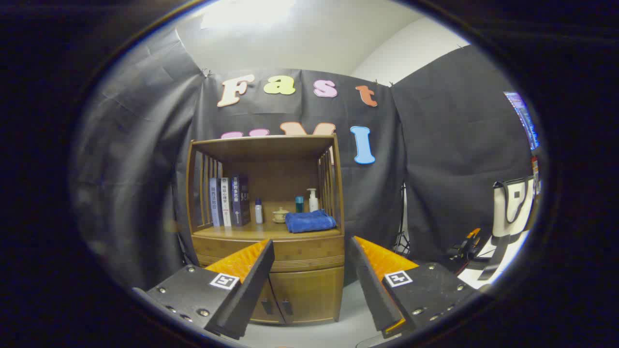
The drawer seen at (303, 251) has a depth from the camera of 18.8 in.
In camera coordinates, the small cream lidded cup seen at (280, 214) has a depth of 28.8 in.
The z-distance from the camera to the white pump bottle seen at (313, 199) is 31.3 in.
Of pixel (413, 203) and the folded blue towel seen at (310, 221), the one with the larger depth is pixel (413, 203).
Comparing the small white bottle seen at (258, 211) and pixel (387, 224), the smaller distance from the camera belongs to the small white bottle seen at (258, 211).
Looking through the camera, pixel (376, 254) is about 4.2 in away.
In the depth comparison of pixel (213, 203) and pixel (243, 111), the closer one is pixel (213, 203).
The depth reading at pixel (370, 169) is 41.9 in.
